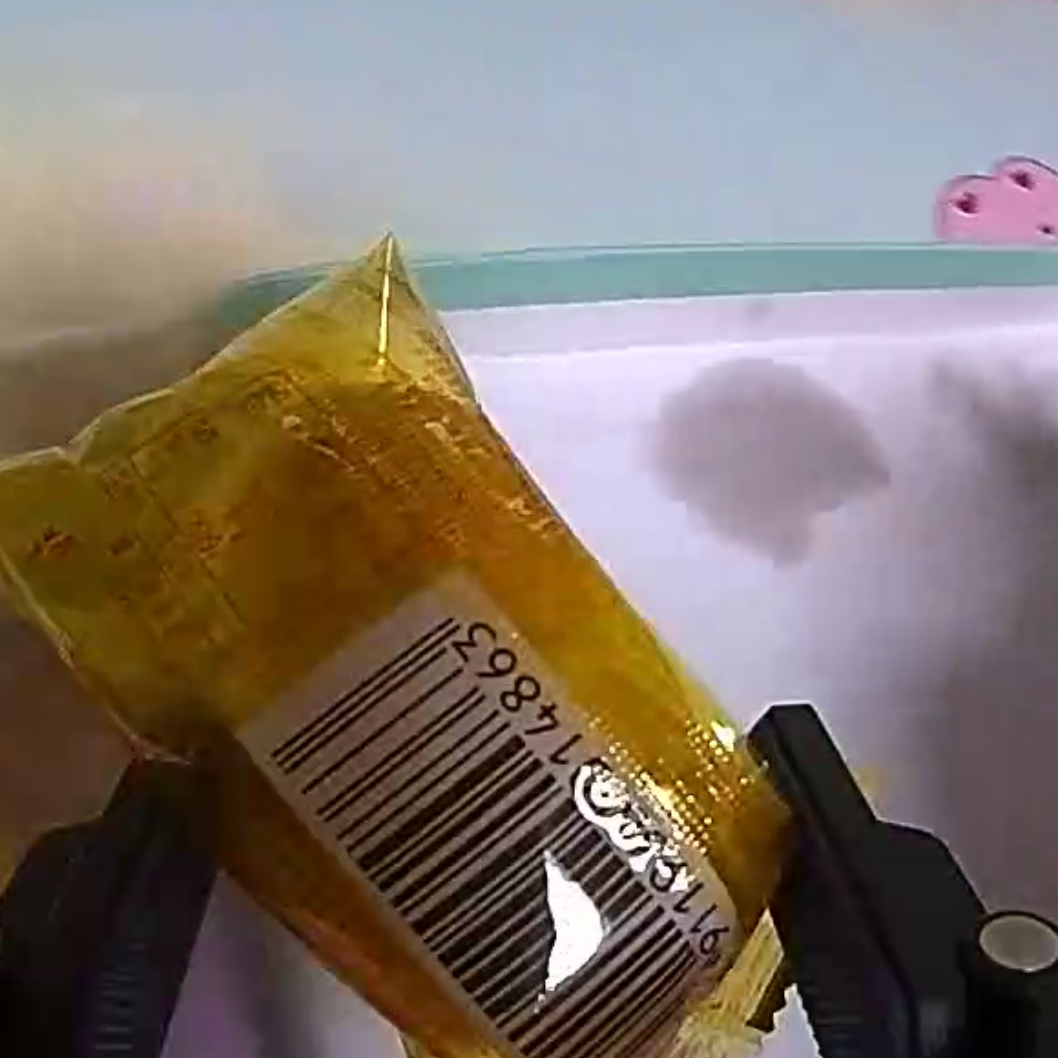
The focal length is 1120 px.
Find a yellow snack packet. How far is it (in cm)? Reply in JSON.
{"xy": [294, 559], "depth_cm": 10.5}
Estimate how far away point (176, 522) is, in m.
0.107
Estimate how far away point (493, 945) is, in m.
0.093
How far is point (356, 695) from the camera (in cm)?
9.9
